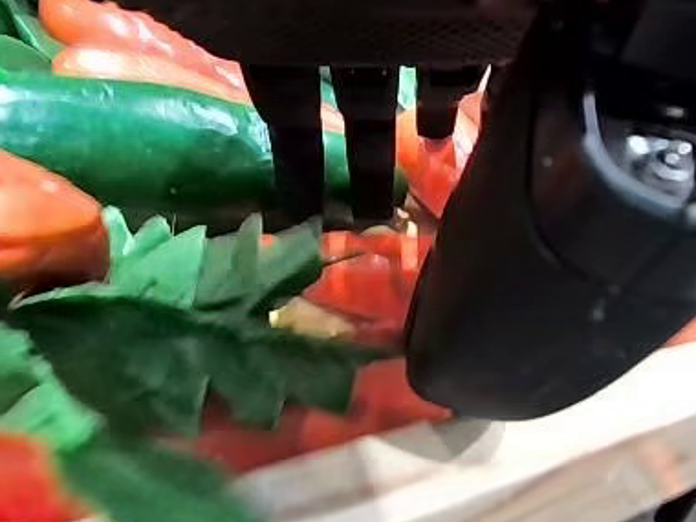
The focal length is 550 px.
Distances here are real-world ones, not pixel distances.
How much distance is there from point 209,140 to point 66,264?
0.053 m

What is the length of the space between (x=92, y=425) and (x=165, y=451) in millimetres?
13

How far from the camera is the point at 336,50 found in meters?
0.074

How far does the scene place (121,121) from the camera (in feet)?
0.484

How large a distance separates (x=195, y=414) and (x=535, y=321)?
70 millimetres

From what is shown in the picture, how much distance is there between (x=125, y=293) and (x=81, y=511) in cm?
4.3

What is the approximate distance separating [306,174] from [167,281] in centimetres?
3.9

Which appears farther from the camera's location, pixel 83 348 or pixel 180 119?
pixel 180 119

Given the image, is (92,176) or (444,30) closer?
(444,30)

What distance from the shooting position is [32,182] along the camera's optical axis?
0.401ft

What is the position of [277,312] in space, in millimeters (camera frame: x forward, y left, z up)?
(127, 15, -11)

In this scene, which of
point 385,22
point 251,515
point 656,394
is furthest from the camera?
point 656,394

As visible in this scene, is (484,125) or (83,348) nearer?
(484,125)

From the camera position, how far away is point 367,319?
12.2 centimetres

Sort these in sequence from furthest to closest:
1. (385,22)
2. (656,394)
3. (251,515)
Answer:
1. (656,394)
2. (251,515)
3. (385,22)

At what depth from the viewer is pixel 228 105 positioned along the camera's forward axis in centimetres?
16.1

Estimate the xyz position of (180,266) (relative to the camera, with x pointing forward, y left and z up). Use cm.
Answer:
(13.0, 3.7, -0.1)

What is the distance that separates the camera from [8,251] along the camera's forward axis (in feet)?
0.367

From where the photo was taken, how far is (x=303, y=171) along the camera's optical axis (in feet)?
0.437

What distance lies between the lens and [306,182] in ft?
0.446

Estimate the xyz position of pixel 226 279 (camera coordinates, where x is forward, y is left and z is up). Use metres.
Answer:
(0.129, 0.027, -0.004)

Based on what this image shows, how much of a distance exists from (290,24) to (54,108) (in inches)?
4.01

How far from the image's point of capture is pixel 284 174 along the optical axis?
0.134 m
